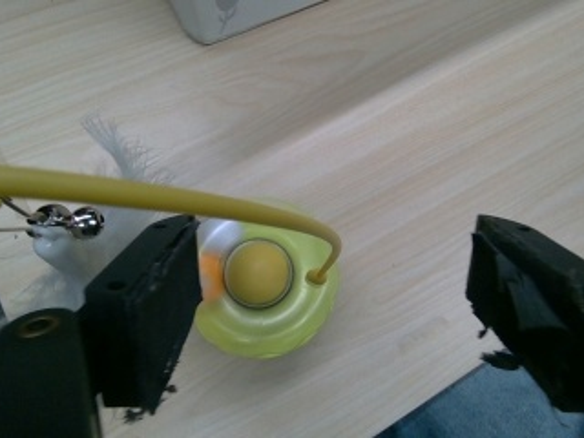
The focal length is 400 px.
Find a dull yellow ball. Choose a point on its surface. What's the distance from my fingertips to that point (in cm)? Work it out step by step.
Where the fingertips would meet: at (333, 245), depth ≈ 11.4 cm
Dull yellow ball: at (260, 272), depth ≈ 20.5 cm
Ahead = object depth − fingertip depth = 20.5 − 11.4 = 9.1 cm
Right of the fingertips ≈ -3.0 cm
Down from the fingertips ≈ 2.0 cm
Total distance = √(ahead² + right² + down²) = √(9.1² + (-3.0)² + 2.0²) = 9.8 cm
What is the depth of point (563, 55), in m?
0.33
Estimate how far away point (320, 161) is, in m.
0.29
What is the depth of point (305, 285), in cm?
21.1
